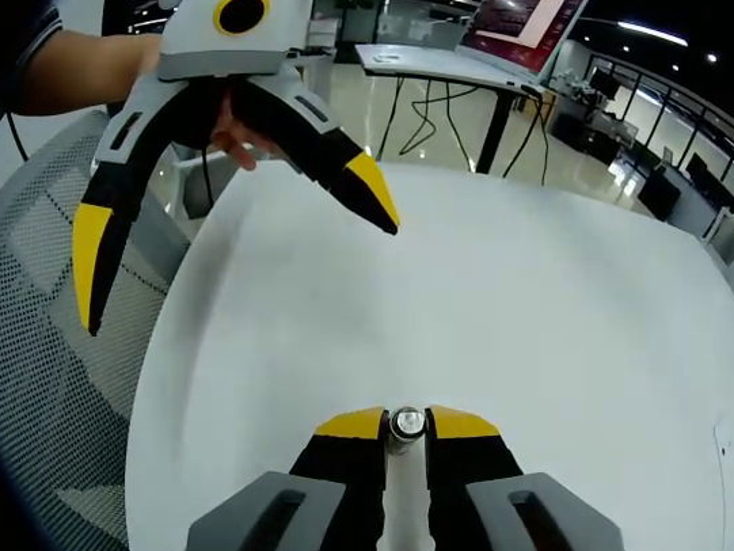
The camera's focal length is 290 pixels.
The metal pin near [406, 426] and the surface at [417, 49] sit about 628 mm from each other.
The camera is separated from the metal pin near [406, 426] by 109 mm.
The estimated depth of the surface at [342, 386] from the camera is 169 mm.
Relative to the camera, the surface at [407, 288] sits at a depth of 227 mm.
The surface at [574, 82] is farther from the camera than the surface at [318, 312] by 3002 mm.
